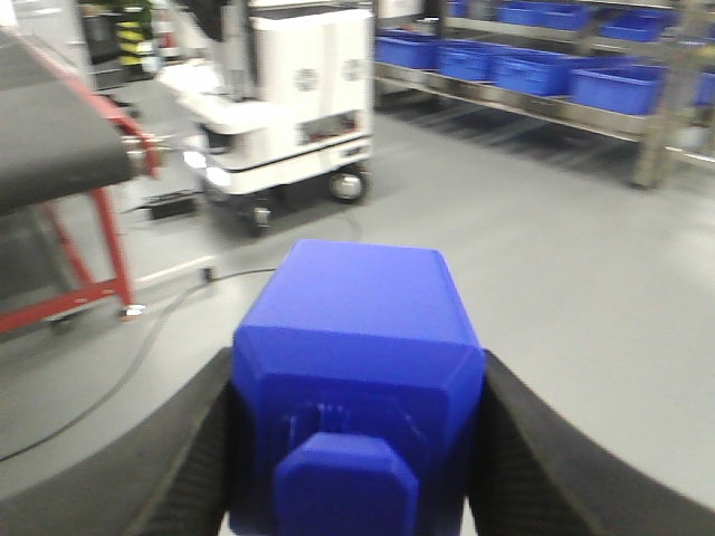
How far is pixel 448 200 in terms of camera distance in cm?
262.4

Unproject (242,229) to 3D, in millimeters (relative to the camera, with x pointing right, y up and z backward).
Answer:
(-503, 88, -2414)

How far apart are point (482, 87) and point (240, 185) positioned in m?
1.634

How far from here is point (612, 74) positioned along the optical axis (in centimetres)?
275.8

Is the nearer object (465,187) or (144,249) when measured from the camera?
(144,249)

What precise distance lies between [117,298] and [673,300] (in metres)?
1.910

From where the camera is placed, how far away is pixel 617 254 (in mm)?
2158

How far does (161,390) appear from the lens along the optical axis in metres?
1.575

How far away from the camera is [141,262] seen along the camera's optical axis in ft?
7.191

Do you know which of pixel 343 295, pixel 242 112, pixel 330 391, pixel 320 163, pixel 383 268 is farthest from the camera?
pixel 320 163

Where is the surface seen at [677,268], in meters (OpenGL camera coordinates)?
(1.173, -0.070, -2.060)

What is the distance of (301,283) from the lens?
121mm

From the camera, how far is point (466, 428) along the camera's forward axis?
100 millimetres

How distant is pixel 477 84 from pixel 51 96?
2.363 meters

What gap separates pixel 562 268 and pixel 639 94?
38.10 inches

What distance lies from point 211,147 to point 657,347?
176.5cm

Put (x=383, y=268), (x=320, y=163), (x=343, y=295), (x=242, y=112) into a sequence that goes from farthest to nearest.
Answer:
(x=320, y=163), (x=242, y=112), (x=383, y=268), (x=343, y=295)

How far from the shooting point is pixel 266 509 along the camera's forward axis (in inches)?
3.85

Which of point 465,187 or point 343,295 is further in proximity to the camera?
point 465,187

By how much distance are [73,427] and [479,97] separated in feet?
8.507

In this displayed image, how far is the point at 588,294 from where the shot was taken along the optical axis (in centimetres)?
193.2

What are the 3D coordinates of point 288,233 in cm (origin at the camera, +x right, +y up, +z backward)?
(-29.9, 6.8, -237.4)

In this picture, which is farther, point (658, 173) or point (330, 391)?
point (658, 173)
